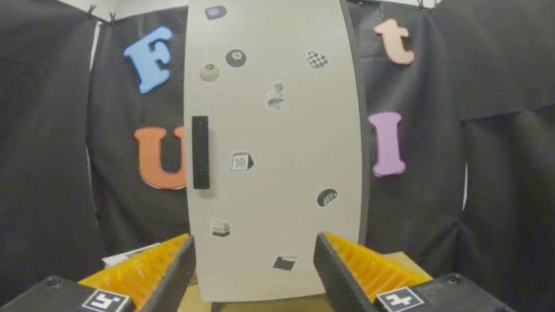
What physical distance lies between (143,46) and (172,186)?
0.819 metres

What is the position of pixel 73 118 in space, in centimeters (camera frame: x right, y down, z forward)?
(-96.2, -18.6, 90.4)

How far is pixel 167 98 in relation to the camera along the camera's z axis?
3.358 feet

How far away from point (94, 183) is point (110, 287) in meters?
1.247

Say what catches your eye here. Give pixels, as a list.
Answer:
- paper sheet (115, 260)
- dark vertical handle (201, 152)
- tall pale shoe cabinet (279, 166)

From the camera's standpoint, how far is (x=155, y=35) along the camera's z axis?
1031 mm

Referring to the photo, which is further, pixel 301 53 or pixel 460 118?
pixel 460 118

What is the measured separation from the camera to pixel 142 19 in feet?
3.406

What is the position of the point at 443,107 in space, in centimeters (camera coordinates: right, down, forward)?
(78.1, -23.2, 96.6)

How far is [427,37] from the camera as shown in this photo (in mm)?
957

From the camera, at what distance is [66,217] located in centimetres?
83.2

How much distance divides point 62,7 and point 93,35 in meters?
0.292

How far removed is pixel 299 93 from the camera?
20.26 inches

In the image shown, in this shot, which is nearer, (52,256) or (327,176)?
(327,176)

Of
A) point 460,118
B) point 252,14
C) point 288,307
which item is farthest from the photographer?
point 460,118

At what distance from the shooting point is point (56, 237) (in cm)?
75.5

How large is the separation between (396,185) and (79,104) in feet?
5.041

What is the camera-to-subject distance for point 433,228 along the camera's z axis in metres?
0.987
